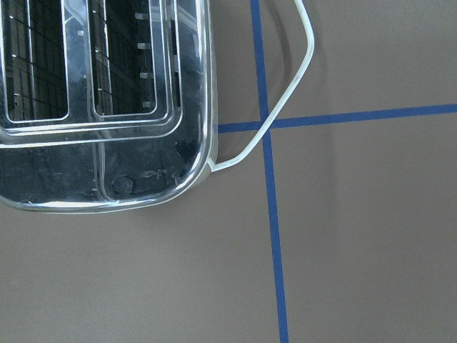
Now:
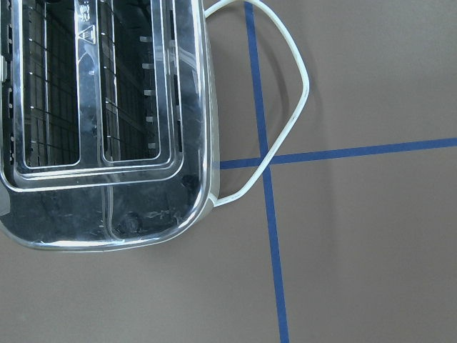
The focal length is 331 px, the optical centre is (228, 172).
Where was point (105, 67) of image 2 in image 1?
[94, 12]
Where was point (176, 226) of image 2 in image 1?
[173, 187]
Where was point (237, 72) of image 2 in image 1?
[237, 28]
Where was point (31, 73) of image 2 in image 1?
[11, 17]
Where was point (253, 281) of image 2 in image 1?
[251, 247]
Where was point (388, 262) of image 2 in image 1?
[388, 229]
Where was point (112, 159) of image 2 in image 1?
[104, 114]
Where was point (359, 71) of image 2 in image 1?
[367, 30]
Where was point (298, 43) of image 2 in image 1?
out of view
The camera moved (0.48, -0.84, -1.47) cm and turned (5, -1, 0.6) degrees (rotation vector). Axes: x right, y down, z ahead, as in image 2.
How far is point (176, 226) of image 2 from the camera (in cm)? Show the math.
Match in image 1: (173, 187)
Lens distortion: small
Corrected for the turn = (173, 187) rotated by (-5, 1, -0.6) degrees = (179, 217)
Disparity in y = 217 − 226 = -9 px, too small to triangulate
Depth ≈ 21.5 cm
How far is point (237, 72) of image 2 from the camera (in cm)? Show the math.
Match in image 1: (237, 28)
Lens distortion: small
Corrected for the turn = (237, 28) rotated by (-5, 1, -0.6) degrees = (241, 61)
Disparity in y = 61 − 72 = -11 px
Pixels from centre = 61 − 172 = -111 px
Depth = (focal length × move down − pixels from centre × move ahead) / disparity = (331 × (-0.84) − (-111) × (-1.47)) / (-11) = (-278.04 − 163.17) / (-11) = -441.21 / (-11) = 40.1 cm
